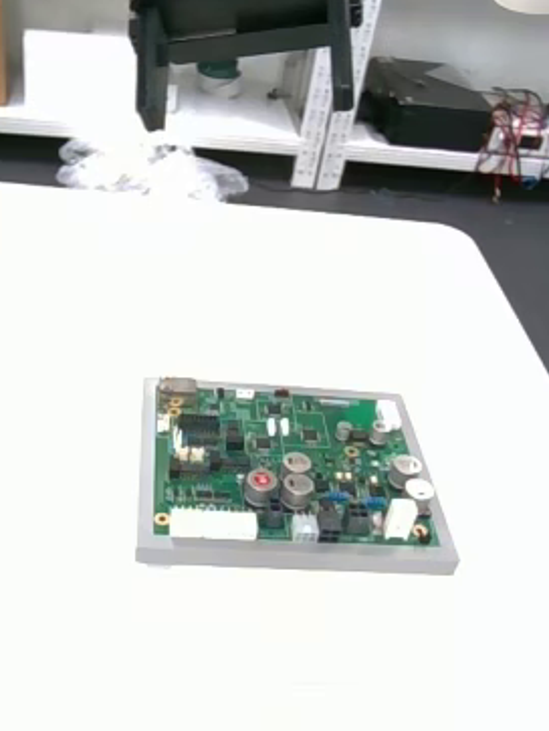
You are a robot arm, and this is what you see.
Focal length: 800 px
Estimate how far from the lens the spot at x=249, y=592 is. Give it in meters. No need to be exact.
Approx. 0.46 m
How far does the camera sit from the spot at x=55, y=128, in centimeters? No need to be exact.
Approx. 232 cm
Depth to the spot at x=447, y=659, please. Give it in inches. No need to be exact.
Approx. 18 in
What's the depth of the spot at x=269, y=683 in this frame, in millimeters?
Approx. 417 mm
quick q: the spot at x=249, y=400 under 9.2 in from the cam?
No
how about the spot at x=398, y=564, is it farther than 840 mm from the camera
No
